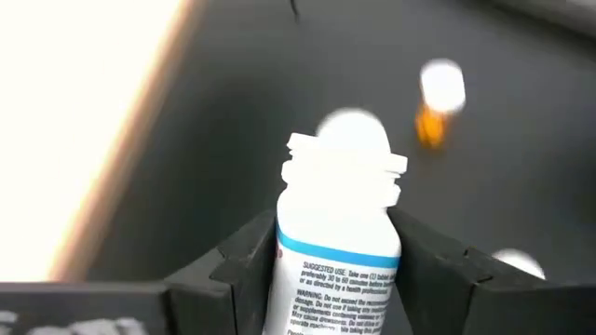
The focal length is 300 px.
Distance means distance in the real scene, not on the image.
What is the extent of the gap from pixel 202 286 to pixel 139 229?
0.271 metres

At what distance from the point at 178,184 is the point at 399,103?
22.8 centimetres

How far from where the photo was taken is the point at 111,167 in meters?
0.142

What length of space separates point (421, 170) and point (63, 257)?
0.786 ft

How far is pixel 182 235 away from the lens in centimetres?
27.6

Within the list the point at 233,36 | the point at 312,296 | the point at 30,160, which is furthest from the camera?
the point at 233,36

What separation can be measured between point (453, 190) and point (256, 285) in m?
0.211

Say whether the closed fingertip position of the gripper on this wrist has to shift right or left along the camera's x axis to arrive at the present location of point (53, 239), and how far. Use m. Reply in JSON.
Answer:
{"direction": "left", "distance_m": 0.117}

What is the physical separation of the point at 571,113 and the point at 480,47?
0.096 m

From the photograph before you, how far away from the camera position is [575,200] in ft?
0.712

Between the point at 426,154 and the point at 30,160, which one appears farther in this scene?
the point at 426,154

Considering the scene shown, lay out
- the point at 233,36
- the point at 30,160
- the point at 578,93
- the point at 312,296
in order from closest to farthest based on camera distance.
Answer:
the point at 312,296 < the point at 30,160 < the point at 578,93 < the point at 233,36

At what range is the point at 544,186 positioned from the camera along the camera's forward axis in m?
0.226

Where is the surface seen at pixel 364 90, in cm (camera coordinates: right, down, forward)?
(6.4, -7.7, 29.5)

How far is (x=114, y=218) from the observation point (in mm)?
301

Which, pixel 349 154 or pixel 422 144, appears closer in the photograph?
pixel 349 154

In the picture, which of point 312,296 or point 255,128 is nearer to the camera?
point 312,296

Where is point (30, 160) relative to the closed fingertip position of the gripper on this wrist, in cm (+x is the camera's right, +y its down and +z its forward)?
(-14.9, -2.3, 4.4)

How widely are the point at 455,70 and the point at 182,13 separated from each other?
0.791ft

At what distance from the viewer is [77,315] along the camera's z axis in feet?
0.119

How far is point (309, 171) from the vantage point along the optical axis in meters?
0.090

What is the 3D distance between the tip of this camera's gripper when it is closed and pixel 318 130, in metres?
0.188

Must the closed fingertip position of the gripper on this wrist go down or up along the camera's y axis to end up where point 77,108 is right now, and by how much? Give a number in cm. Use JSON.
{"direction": "up", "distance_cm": 5.1}

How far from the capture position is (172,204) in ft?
0.956

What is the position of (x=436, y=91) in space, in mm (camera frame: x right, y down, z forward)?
(98, -56, 215)

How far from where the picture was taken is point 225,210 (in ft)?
0.903

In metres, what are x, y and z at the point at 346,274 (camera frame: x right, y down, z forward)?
(0.013, 0.029, 0.083)
